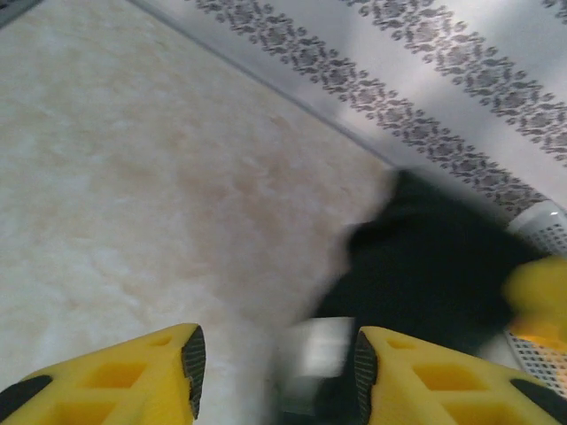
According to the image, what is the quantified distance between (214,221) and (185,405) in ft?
1.20

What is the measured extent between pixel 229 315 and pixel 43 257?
0.647ft

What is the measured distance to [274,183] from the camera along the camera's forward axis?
20.05 inches

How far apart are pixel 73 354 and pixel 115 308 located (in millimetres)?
53

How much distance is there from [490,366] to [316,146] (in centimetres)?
53.7

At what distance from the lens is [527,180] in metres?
0.64

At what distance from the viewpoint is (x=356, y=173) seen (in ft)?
1.97

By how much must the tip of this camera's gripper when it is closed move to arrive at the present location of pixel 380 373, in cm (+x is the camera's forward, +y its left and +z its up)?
(-1.8, -2.2, 0.0)

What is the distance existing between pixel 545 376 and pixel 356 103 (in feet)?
1.74

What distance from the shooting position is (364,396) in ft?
0.29

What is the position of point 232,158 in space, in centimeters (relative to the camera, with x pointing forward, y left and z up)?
(49.5, 6.4, 8.0)

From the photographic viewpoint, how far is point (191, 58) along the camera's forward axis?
1.782 feet

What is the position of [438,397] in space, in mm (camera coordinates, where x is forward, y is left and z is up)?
(58, -27, -31)

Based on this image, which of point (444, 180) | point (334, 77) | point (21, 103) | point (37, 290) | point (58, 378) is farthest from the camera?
point (444, 180)

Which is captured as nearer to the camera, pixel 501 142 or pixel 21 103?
pixel 21 103

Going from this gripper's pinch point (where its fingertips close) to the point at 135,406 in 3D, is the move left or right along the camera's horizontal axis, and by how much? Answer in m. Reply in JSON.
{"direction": "left", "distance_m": 0.024}

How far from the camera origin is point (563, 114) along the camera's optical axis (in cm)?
52.8

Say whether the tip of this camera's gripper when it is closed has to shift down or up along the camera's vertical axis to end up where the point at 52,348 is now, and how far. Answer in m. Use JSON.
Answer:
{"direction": "down", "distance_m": 0.086}

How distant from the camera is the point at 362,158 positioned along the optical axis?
2.059 ft

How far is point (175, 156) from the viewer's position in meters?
0.46

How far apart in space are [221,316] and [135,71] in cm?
35.7

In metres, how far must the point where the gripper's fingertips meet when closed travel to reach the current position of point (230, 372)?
0.31

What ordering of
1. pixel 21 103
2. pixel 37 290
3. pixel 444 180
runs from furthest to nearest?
pixel 444 180 → pixel 21 103 → pixel 37 290

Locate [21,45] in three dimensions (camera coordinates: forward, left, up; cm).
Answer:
(42.4, 31.5, 20.9)

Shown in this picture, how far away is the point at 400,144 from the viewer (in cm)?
65.0

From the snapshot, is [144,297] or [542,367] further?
[542,367]

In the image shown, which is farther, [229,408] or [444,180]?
[444,180]
